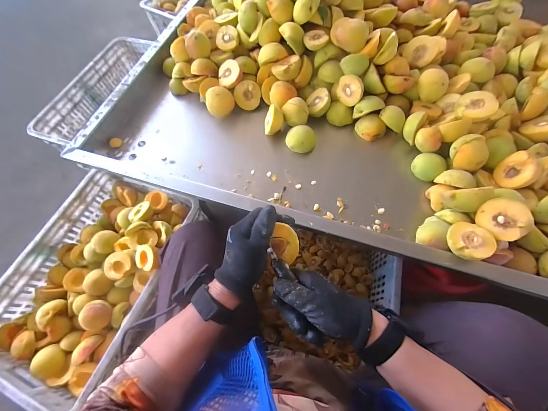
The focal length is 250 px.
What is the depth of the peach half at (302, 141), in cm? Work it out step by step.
Edges: (284, 139), (316, 139)
Physical size ≈ 6.8 cm
Size in pixels = 316 - 284 = 32 px
Depth = focal length × physical size / size in pixels = 250 × 6.8 / 32 = 53.1 cm
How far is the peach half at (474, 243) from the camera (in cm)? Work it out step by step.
Edges: (446, 240), (496, 240)
Physical size ≈ 7.6 cm
Size in pixels = 496 - 446 = 50 px
Depth = focal length × physical size / size in pixels = 250 × 7.6 / 50 = 38.0 cm
